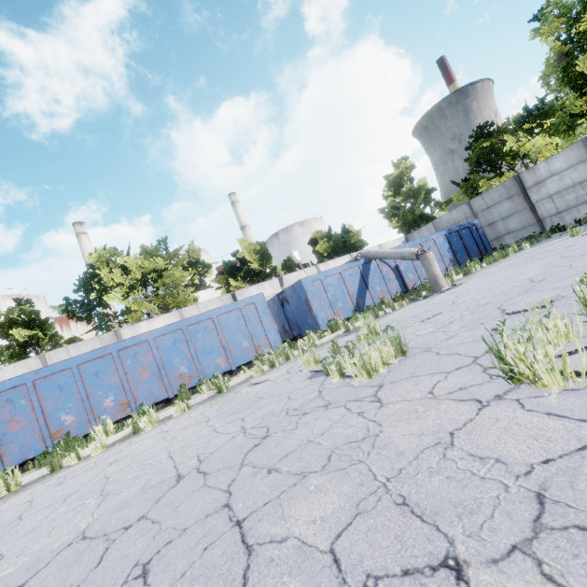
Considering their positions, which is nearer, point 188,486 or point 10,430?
point 188,486

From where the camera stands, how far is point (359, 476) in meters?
1.92

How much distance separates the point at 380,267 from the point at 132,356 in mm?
9946

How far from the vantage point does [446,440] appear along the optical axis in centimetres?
194

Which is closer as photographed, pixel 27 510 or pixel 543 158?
pixel 27 510

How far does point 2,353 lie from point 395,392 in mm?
21636

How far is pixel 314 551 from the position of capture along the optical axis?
57.8 inches

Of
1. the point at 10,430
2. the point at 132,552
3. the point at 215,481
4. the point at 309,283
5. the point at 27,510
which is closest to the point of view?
the point at 132,552

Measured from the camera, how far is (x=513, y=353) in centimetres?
214

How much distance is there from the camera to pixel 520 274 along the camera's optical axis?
7.24 meters

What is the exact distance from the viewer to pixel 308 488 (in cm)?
201

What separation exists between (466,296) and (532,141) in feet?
63.1

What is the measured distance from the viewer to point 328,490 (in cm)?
190

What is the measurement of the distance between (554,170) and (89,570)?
2134 centimetres

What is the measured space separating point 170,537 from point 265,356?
730cm

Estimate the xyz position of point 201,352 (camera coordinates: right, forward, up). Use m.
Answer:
(-2.93, 9.44, -1.86)

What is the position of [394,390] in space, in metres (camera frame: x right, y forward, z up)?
(1.05, 3.12, -1.01)

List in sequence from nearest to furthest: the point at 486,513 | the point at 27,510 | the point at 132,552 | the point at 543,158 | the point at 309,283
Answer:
the point at 486,513 < the point at 132,552 < the point at 27,510 < the point at 309,283 < the point at 543,158

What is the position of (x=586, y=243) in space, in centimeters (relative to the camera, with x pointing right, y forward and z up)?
(786, 807, 135)

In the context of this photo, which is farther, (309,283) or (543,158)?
(543,158)

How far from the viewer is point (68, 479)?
490 cm

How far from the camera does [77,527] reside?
285 cm

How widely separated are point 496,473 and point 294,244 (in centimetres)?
5549
